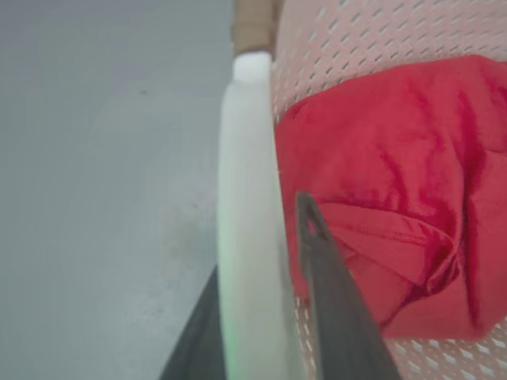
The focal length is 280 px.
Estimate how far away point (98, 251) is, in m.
0.222
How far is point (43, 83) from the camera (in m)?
0.221
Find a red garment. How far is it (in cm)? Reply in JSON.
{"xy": [442, 152], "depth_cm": 19.8}
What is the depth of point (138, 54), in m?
0.233
